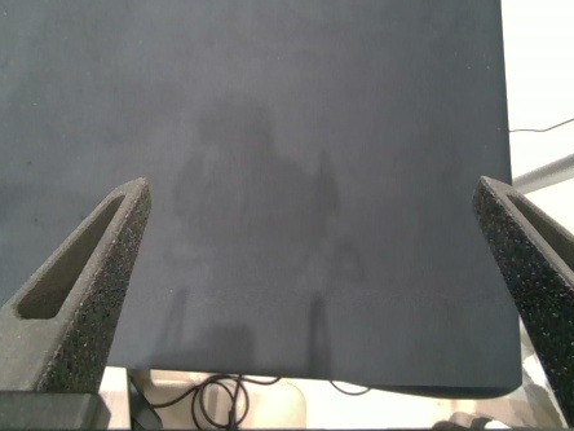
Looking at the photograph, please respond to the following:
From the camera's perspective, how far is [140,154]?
0.331 meters

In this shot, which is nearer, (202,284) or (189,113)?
(202,284)

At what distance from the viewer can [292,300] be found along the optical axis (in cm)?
33.1

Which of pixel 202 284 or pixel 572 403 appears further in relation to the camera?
pixel 202 284

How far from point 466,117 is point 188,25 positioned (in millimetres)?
269

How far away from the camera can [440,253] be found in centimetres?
36.6

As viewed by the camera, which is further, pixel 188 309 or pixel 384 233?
pixel 384 233

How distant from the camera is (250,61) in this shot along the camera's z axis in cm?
36.8

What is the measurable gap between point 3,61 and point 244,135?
201 millimetres

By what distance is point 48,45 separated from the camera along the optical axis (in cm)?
33.4

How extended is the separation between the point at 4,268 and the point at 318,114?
274 millimetres

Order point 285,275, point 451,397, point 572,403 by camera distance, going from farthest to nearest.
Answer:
1. point 451,397
2. point 285,275
3. point 572,403

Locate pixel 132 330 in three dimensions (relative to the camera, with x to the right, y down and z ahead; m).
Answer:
(-0.113, 0.084, 0.302)

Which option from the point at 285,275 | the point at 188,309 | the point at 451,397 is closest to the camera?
the point at 188,309

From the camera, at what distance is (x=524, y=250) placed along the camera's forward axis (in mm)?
101

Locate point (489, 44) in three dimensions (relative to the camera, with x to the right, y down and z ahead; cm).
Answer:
(20.3, -17.1, 42.4)

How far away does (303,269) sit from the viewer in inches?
13.32

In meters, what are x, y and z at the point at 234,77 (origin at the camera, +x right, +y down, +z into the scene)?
(-0.046, -0.120, 0.362)

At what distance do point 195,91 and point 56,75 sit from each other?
0.112 meters

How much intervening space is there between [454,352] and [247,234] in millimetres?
195

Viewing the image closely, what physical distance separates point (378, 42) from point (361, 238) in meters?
0.191

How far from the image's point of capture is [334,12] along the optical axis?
0.396m

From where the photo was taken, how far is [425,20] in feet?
1.362
